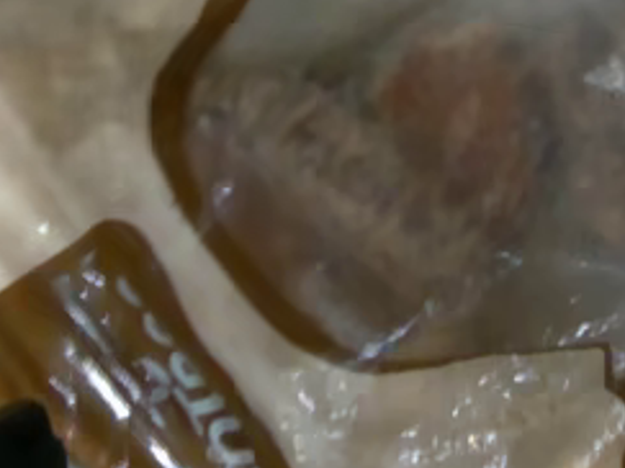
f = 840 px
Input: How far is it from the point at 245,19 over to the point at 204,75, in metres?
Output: 0.011
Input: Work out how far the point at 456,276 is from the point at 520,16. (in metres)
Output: 0.039
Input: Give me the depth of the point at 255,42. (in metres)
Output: 0.130
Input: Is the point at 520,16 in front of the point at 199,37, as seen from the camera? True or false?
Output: True
